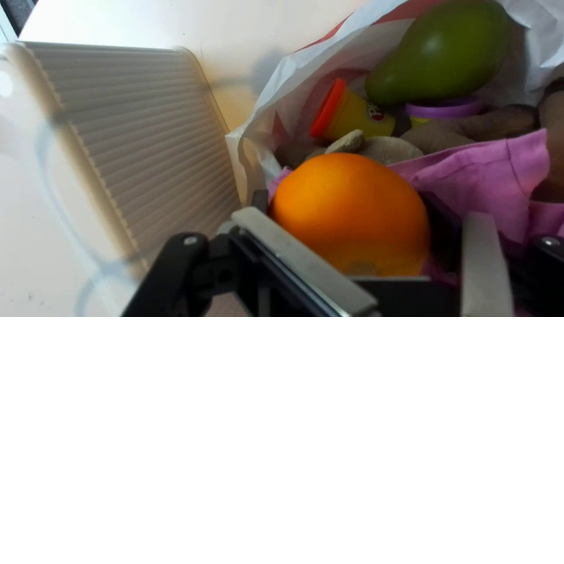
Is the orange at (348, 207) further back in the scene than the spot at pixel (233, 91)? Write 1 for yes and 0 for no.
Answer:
0
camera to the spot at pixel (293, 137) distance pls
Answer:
It's 0.290 metres away.
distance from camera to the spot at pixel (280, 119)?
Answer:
About 0.278 metres.
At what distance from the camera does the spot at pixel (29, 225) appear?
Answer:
0.193 metres or so.
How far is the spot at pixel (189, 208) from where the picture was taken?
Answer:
I'd say 0.223 metres.
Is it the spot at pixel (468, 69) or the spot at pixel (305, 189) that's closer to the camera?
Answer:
Should be the spot at pixel (305, 189).
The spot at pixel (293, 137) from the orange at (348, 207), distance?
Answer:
Close to 0.168 metres.
